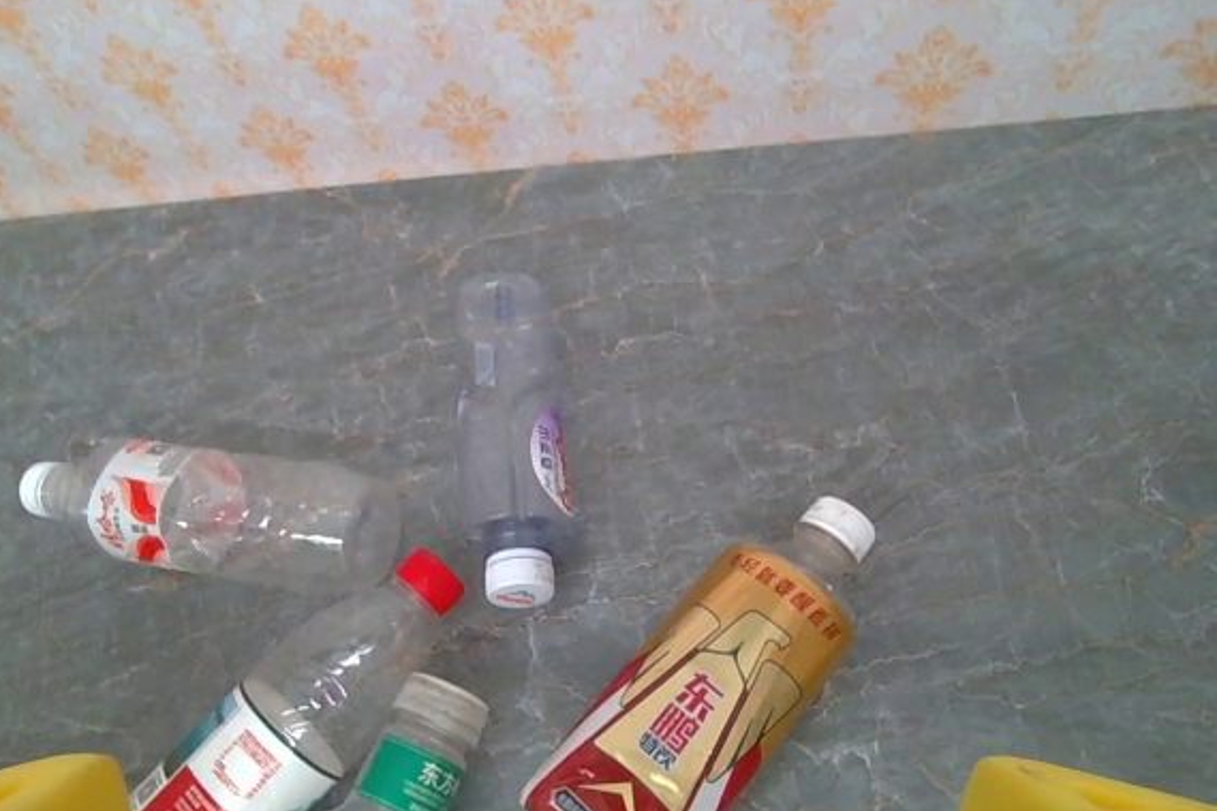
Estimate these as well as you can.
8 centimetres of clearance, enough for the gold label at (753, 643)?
yes
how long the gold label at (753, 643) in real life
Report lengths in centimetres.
That's around 10.0 centimetres.
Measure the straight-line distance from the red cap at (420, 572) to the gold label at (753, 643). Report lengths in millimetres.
~155 millimetres
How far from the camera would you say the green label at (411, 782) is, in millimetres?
342 millimetres, roughly.
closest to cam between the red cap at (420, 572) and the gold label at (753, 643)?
The gold label is nearer.
